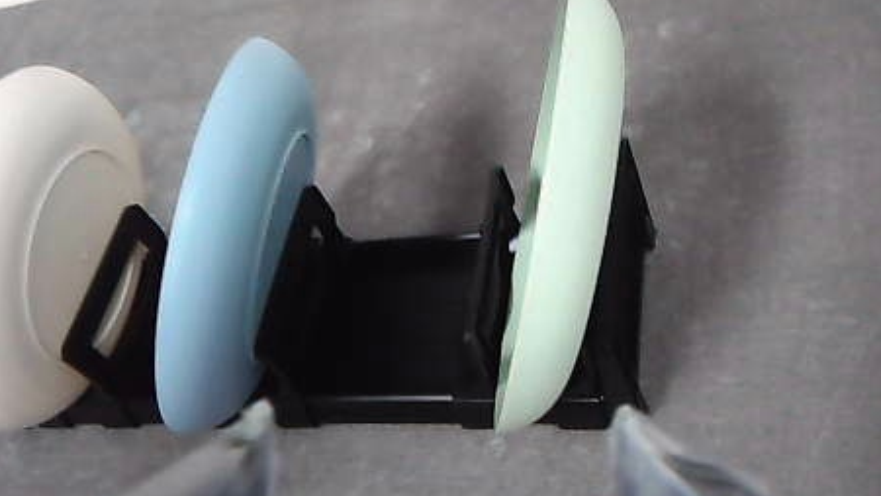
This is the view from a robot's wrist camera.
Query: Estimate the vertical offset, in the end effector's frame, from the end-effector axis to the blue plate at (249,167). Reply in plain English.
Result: The TCP, moving up or down in the gripper's frame to center on the blue plate at (249,167), needs to go 2.1 cm down.
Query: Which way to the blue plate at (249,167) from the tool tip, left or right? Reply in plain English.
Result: Measured against the claw, the blue plate at (249,167) lies left.
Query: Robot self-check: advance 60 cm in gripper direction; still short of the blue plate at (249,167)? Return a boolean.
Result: False
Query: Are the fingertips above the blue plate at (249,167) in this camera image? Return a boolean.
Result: False.
